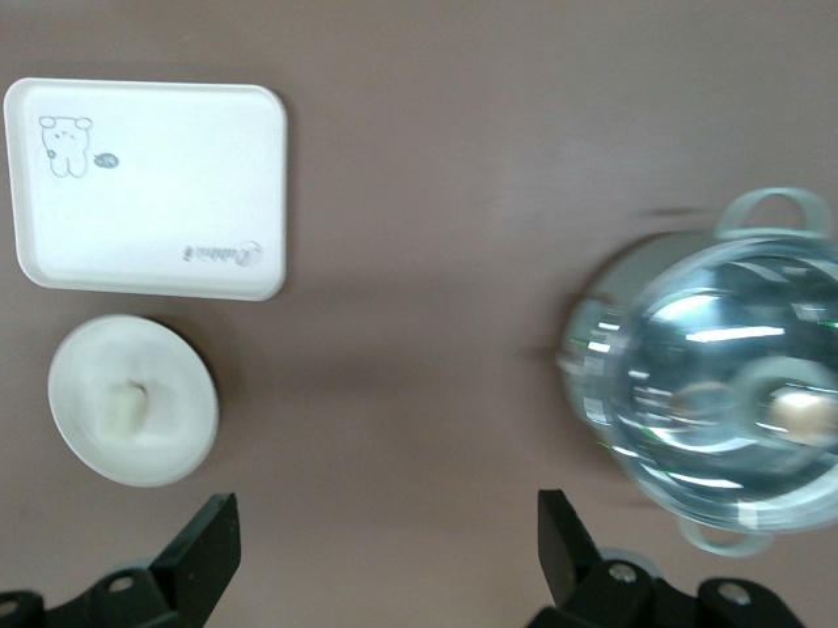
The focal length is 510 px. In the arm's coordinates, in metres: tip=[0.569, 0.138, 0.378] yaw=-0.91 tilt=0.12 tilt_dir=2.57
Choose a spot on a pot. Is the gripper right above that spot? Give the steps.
Pot: pixel (699, 353)
Where the gripper would land: (449, 315)
Gap right in the image ≈ 0.240 m
Gap up in the image ≈ -0.029 m
Image right, in the arm's axes = (cos(yaw), sin(yaw)) = (cos(-0.91), sin(-0.91)) = (0.614, -0.790)
Image up, in the arm's axes = (-sin(yaw), cos(yaw)) = (0.790, 0.614)
Move = gap right × image right + gap up × image up = 0.240 × (0.614, -0.790) + (-0.029) × (0.790, 0.614) = (0.124, -0.207) m
Goal = tip + move = (0.569, 0.138) + (0.124, -0.207) = (0.693, -0.069) m
Length of the move = √(0.124² + (-0.207)²) = 0.241 m
Lined up (within 0.02 m)? 0.241 ≥ 0.02, so no
